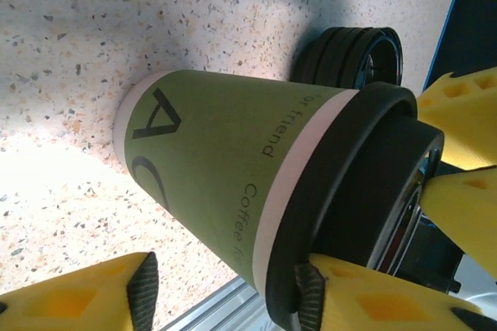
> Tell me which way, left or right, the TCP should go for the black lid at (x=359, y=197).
Right.
